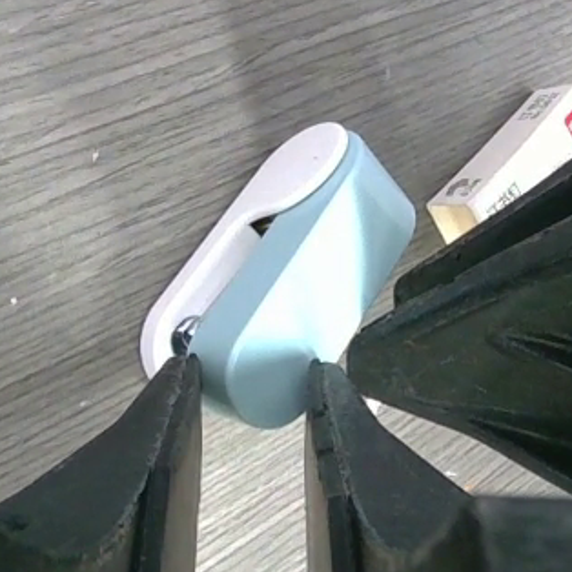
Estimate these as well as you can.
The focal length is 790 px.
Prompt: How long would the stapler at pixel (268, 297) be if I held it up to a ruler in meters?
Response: approximately 0.059 m

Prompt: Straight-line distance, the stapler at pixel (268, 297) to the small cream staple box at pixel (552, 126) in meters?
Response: approximately 0.109 m

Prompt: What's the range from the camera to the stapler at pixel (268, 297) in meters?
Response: approximately 0.143 m

